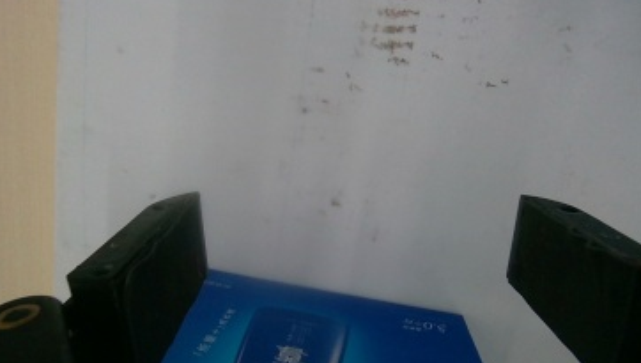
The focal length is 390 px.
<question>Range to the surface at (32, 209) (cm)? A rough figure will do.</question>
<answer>35 cm, roughly.</answer>
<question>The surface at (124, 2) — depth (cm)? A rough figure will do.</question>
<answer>Approximately 30 cm.</answer>
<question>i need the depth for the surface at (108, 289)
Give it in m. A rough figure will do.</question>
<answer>Estimated at 0.06 m.</answer>
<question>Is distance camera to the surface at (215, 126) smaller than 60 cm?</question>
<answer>yes</answer>
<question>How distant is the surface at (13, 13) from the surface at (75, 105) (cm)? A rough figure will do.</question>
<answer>The distance is about 9 cm.</answer>
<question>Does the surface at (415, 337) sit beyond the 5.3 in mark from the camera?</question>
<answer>yes</answer>
